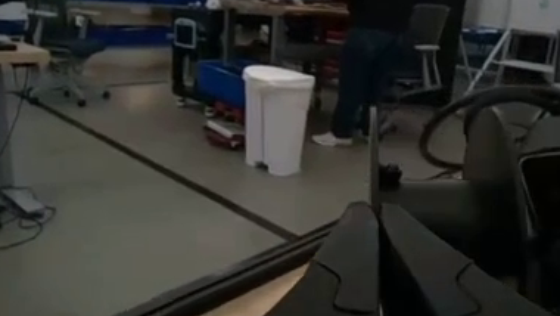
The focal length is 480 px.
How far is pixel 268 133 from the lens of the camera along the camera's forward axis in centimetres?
282.5

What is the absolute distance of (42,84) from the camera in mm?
4235

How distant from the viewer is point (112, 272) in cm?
188.9

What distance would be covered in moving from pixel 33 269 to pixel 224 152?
1517mm

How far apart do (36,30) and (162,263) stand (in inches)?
107.35

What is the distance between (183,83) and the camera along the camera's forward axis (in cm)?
403.0

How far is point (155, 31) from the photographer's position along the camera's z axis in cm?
488.9

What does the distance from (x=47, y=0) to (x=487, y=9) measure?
3795 mm

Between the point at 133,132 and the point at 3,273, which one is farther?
the point at 133,132

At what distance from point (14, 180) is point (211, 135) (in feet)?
3.976

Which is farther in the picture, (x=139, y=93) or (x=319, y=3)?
(x=139, y=93)

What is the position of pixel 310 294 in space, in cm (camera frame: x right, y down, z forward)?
(0.4, 1.9, 6.6)

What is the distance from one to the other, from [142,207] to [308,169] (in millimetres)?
1051

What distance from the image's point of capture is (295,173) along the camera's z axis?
2.950 m

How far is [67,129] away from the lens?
346.4 cm

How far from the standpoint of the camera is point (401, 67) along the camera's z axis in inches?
138.55

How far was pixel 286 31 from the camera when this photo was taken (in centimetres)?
371.0

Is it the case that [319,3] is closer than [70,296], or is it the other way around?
[70,296]

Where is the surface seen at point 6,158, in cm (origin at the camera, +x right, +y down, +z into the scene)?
(-126.1, 0.1, 239.7)

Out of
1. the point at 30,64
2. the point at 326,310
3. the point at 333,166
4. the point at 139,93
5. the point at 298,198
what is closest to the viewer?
the point at 326,310

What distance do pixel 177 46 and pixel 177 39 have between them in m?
0.058

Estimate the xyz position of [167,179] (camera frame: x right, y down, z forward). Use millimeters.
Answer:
(-611, 116, 2747)

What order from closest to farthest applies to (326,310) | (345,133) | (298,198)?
(326,310)
(298,198)
(345,133)
